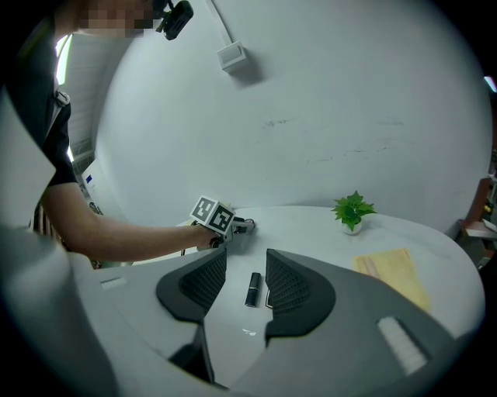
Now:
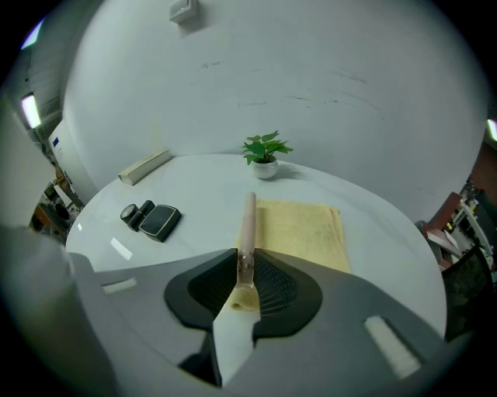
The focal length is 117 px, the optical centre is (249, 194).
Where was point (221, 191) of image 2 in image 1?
[322, 252]
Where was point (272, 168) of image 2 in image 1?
[359, 226]
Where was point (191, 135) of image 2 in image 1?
[256, 189]
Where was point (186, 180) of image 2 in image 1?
[275, 241]
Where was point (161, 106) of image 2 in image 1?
[221, 161]
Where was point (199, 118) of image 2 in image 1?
[267, 174]
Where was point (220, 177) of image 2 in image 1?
[311, 236]
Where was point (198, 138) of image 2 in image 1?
[264, 192]
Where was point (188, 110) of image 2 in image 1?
[254, 167]
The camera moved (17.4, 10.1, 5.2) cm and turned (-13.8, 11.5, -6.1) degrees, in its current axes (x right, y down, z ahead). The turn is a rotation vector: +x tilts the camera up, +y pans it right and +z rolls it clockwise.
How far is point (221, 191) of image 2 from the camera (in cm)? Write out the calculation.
In image 1: (322, 252)
Lens distortion: too large to triangulate
Depth ≈ 25.4 cm
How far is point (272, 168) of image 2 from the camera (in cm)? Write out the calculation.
In image 1: (359, 226)
Lens distortion: too large to triangulate
Depth ≈ 24.4 cm
